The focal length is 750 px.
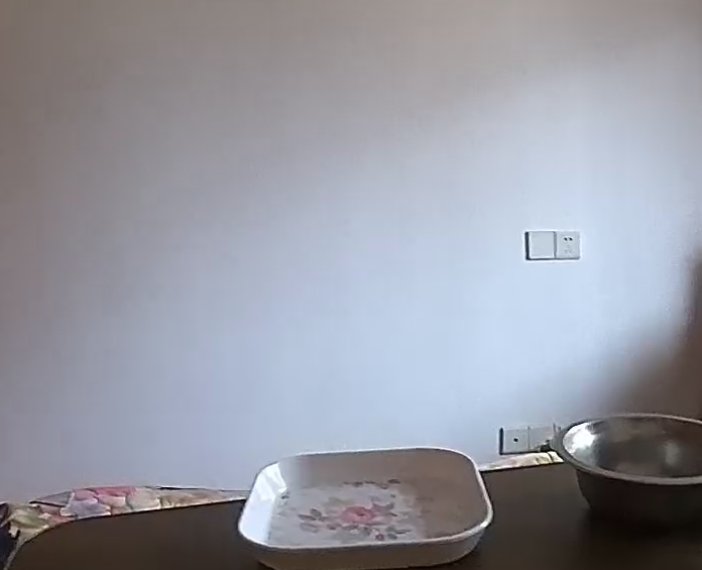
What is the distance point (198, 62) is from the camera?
6.569ft

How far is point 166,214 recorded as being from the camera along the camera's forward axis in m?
2.027

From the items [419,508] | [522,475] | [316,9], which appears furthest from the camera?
[316,9]

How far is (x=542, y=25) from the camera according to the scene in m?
2.056

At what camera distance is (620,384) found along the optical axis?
7.012ft

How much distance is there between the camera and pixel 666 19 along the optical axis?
2.070 meters

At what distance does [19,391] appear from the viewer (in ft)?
6.652

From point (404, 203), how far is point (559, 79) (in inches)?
22.84

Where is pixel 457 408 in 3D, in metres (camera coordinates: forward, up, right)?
(2.114, -0.350, 0.304)

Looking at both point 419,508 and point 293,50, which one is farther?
point 293,50

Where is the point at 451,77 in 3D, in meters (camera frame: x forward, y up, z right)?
(2.052, 0.593, 0.263)

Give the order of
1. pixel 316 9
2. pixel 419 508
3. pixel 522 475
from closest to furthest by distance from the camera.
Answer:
1. pixel 419 508
2. pixel 522 475
3. pixel 316 9

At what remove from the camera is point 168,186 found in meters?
2.020

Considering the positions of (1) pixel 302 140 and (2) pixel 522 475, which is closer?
(2) pixel 522 475

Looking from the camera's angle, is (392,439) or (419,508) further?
(392,439)

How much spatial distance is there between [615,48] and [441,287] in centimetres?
89.2

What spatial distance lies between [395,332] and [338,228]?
33.0 cm

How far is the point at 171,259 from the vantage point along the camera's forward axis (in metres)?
2.036

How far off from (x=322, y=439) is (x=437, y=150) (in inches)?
34.22

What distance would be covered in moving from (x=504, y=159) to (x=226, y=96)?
2.574 ft

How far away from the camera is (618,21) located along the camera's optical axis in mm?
2064

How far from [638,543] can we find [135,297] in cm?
182.1

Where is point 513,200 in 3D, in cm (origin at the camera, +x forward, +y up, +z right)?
(208.6, 24.8, 44.9)
